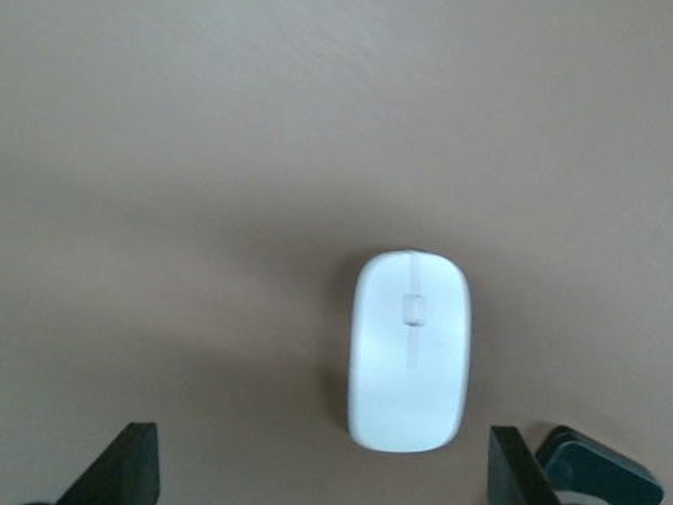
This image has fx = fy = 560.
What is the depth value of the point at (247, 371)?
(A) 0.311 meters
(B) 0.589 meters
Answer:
A
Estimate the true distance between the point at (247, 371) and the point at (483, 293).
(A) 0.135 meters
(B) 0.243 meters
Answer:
A
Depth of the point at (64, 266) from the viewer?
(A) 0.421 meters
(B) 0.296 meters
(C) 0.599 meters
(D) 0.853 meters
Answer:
B
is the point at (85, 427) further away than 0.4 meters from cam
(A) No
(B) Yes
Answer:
A
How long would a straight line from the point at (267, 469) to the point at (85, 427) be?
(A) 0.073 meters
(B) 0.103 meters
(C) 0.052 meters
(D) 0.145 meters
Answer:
B
